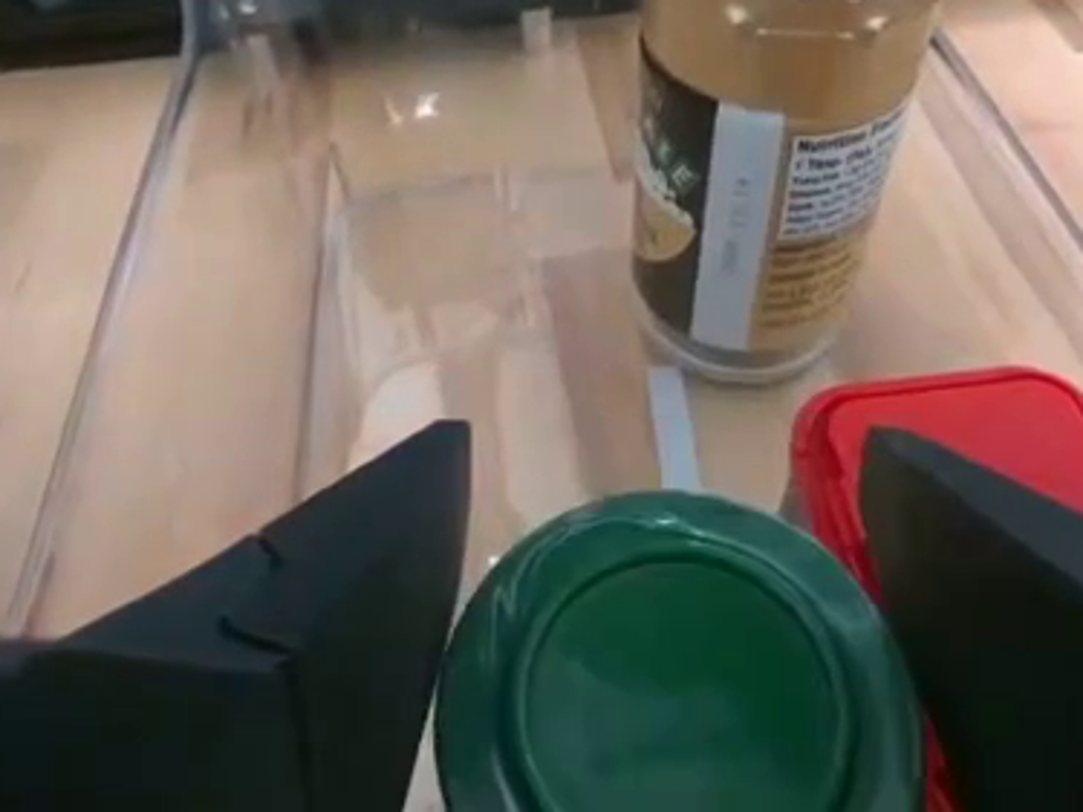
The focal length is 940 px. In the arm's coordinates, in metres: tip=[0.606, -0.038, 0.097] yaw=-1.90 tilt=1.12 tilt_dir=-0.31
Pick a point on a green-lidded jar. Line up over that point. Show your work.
Green-lidded jar: pixel (659, 651)
Spot straight below the gripper: (659, 760)
Error right in the image ≈ -0.004 m
Error up in the image ≈ -0.025 m (measured parallel to the ground, though from here the point appears above the landing spot)
Image right, in the arm's axes = (cos(yaw), sin(yaw)) = (cos(-1.90), sin(-1.90)) = (-0.323, -0.946)
Image up, in the arm's axes = (-sin(yaw), cos(yaw)) = (0.946, -0.323)
Move = error right · image right + error up · image up = -0.004 · (-0.323, -0.946) + (-0.025) · (0.946, -0.323) = (-0.022, 0.012) m
New position = tip + move = (0.606, -0.038) + (-0.022, 0.012) = (0.584, -0.026) m
Length of the move = √((-0.022)² + 0.012²) = 0.025 m
Lined up to begin with (within 0.02 m)? 0.025 ≥ 0.02, so no
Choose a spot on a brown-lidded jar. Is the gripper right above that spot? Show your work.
Brown-lidded jar: pixel (784, 119)
Spot straight below the gripper: (659, 760)
Error right in the image ≈ 0.024 m
Error up in the image ≈ 0.087 m
Image right, in the arm's axes = (cos(yaw), sin(yaw)) = (cos(-1.90), sin(-1.90)) = (-0.323, -0.946)
Image up, in the arm's axes = (-sin(yaw), cos(yaw)) = (0.946, -0.323)
Move = error right · image right + error up · image up = 0.024 · (-0.323, -0.946) + 0.087 · (0.946, -0.323) = (0.075, -0.051) m
New position = tip + move = (0.606, -0.038) + (0.075, -0.051) = (0.681, -0.089) m
Length of the move = √(0.075² + (-0.051)²) = 0.091 m
Lined up (within 0.02 m)? 0.091 ≥ 0.02, so no
